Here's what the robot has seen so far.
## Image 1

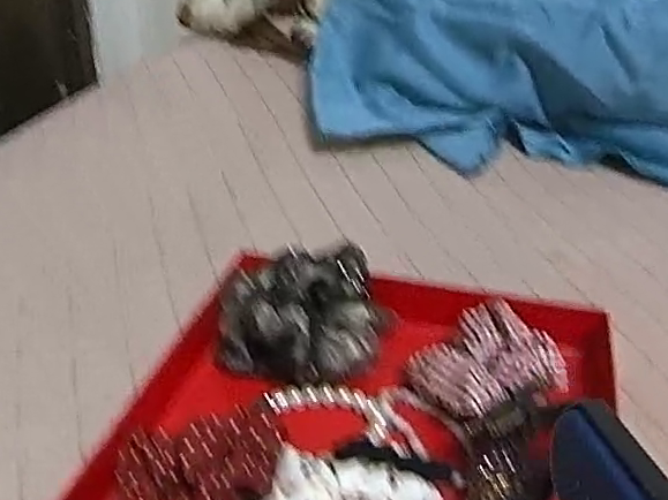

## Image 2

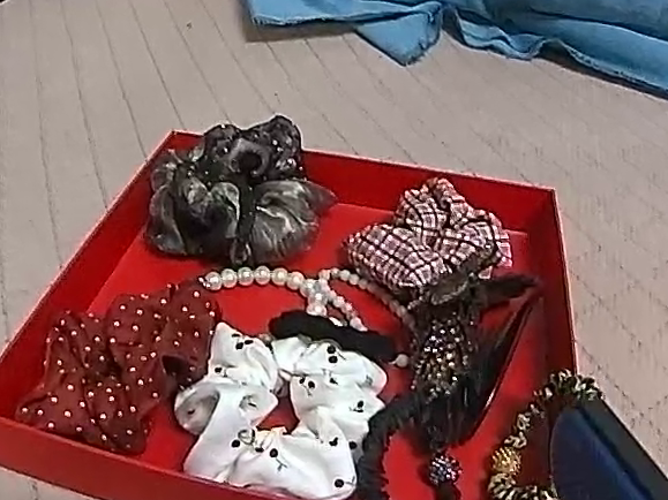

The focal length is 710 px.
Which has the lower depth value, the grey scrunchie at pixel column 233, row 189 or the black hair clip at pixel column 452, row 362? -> The black hair clip, I think.
